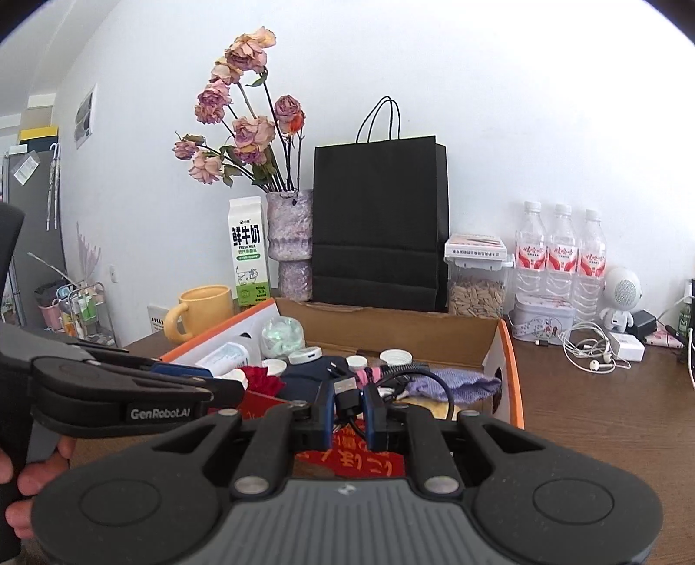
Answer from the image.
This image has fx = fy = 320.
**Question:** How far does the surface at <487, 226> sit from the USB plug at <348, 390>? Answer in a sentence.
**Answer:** Measured point to point, the USB plug at <348, 390> and the surface at <487, 226> are 565 millimetres apart.

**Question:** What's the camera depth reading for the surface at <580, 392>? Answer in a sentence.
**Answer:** The surface at <580, 392> sits 323 millimetres from the camera.

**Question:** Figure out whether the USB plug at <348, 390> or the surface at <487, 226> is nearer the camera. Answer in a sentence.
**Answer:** In the depth comparison of the surface at <487, 226> and the USB plug at <348, 390>, the closer one is the USB plug at <348, 390>.

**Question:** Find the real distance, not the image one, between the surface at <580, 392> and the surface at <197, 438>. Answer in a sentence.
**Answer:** Going straight from the surface at <580, 392> to the surface at <197, 438> covers 421 millimetres.

